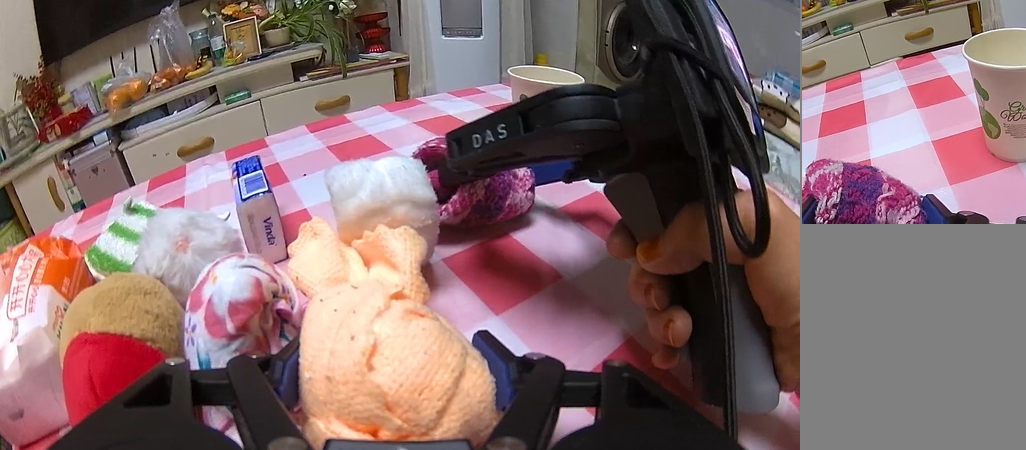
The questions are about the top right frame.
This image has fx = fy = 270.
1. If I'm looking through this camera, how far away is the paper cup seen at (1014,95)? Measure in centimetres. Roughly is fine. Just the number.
17
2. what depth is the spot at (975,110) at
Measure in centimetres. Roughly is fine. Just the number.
27
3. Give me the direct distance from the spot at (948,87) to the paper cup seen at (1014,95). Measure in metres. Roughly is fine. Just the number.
0.15
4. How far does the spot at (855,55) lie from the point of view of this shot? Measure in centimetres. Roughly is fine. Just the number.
125
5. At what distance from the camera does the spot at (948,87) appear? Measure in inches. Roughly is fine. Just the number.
12
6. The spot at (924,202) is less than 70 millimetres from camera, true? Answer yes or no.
No
